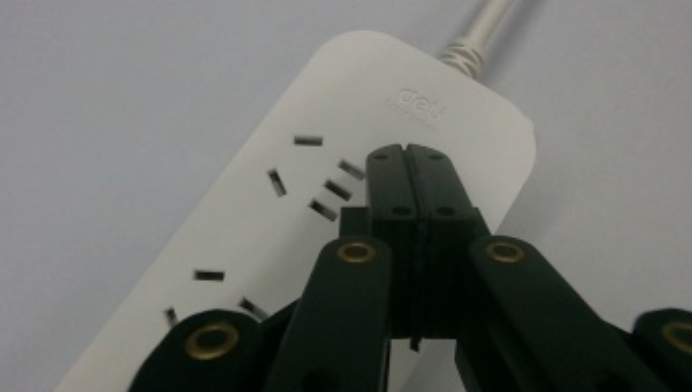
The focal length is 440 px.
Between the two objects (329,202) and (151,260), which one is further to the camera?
(151,260)

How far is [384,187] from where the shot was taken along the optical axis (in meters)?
0.088

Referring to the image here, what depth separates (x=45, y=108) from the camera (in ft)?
0.535

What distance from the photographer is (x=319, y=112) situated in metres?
0.119

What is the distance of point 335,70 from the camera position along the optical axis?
0.122m

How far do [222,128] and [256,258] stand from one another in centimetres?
6.4

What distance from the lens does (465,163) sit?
0.111 m

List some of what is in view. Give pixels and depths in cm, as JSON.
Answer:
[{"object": "white power strip", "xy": [279, 226], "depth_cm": 11.0}]

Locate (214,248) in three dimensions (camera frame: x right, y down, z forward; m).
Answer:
(-0.032, 0.013, 0.110)

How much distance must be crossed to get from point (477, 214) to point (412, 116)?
0.131 feet

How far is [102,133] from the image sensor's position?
15.8 cm

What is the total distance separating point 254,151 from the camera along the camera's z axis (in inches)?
4.61

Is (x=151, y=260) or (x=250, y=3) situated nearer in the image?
(x=151, y=260)

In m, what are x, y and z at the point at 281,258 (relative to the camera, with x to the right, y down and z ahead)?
(-0.016, 0.015, 0.108)

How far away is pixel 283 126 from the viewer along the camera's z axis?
118mm

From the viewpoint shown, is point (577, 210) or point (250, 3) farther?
point (250, 3)

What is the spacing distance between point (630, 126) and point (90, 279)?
183 mm

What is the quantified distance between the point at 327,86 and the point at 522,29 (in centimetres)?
8.4
